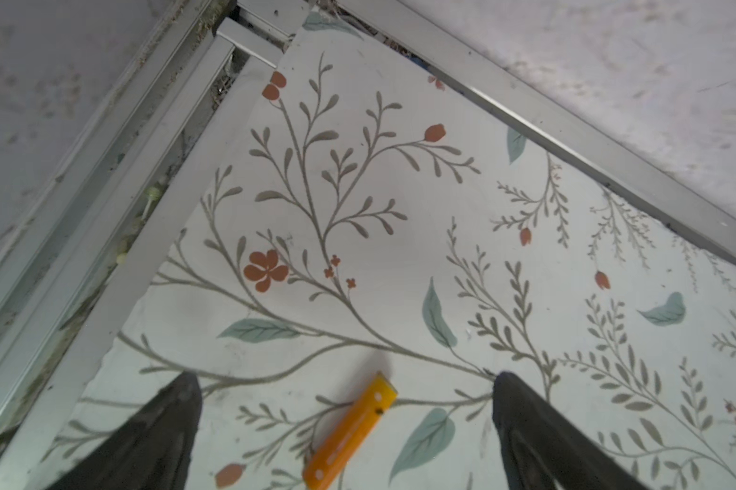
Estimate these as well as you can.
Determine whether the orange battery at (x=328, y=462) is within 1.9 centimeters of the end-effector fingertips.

no

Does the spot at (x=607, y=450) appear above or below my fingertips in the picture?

below

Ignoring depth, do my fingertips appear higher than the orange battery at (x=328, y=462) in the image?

yes

